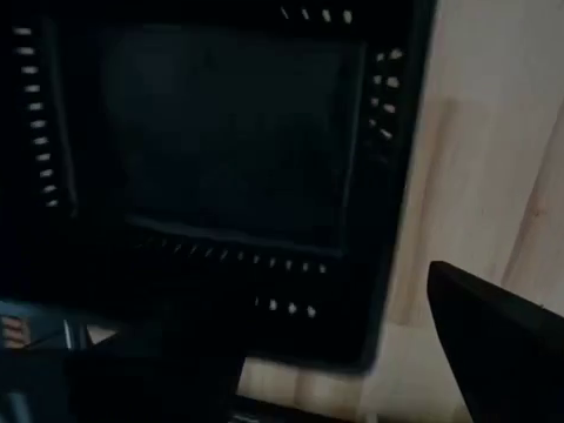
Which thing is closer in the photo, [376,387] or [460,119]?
[460,119]

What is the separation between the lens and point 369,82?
23.3 centimetres

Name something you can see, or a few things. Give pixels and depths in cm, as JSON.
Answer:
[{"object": "basket", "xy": [230, 153], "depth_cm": 27.3}]

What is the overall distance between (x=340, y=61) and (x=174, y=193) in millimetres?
153

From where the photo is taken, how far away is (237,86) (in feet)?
0.839

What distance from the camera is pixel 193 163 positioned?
11.10 inches

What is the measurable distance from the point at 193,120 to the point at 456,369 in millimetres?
234

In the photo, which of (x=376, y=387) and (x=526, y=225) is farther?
(x=376, y=387)

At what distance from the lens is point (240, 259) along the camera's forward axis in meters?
0.280

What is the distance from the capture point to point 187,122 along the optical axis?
0.273 metres

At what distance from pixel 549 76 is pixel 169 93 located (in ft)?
0.813

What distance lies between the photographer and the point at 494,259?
0.279 metres

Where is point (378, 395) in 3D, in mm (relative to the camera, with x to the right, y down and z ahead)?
(94, 178, 358)

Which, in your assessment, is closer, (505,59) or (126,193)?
(505,59)

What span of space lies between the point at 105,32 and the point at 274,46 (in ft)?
0.383

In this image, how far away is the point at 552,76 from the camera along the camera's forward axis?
0.223 metres

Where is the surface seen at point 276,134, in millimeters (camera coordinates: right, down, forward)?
(-3, -52, 261)

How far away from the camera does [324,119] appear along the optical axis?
250mm
